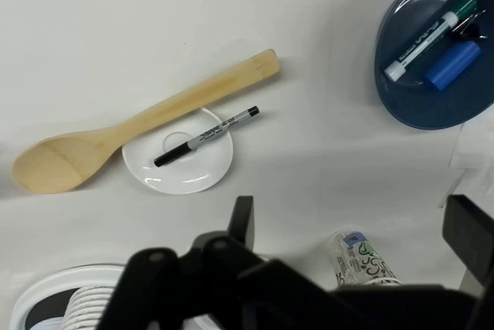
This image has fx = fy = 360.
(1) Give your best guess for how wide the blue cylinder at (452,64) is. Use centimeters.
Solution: I'd say 3 cm.
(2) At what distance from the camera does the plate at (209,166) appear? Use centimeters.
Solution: About 44 cm from the camera.
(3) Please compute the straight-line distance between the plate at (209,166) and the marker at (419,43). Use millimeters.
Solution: The distance is about 281 mm.
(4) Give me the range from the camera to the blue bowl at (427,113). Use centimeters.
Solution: Maybe 41 cm.
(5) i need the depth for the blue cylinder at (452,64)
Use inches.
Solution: 16 in, roughly.
